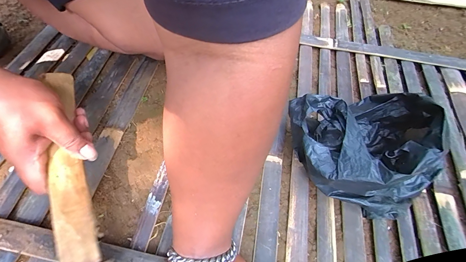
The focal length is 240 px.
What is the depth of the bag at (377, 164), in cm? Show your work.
Edges: (293, 149), (447, 149)
Actual size: about 20.6 cm
Apparent size = 447 - 293 = 154 px
Depth = focal length * actual size / apparent size = 240 * 20.6 / 154 = 32.1 cm
